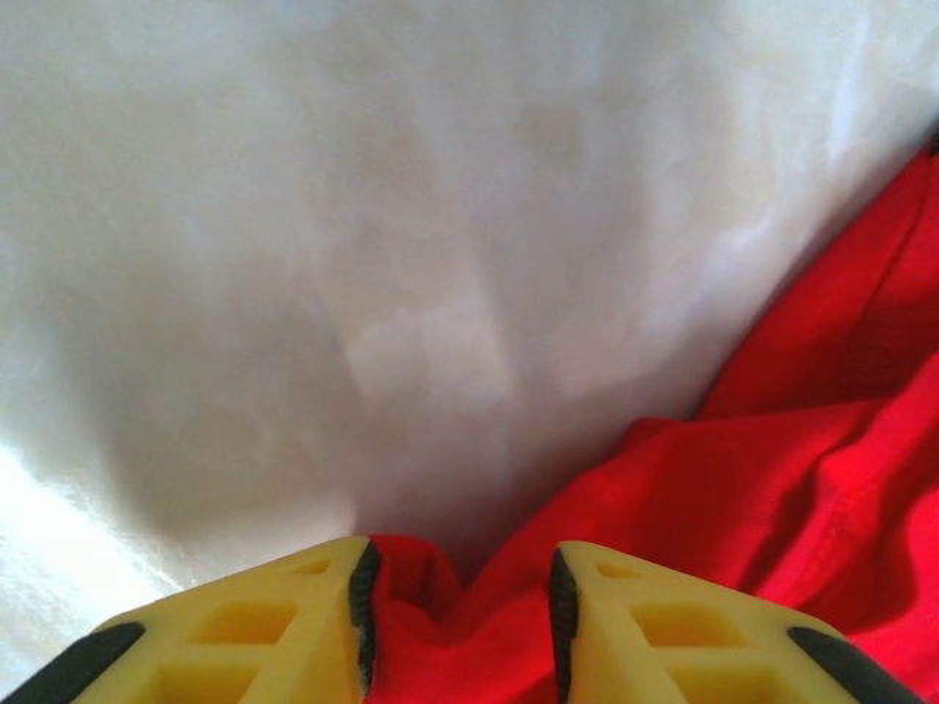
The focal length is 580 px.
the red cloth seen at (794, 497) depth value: 11.0 cm
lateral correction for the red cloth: Right
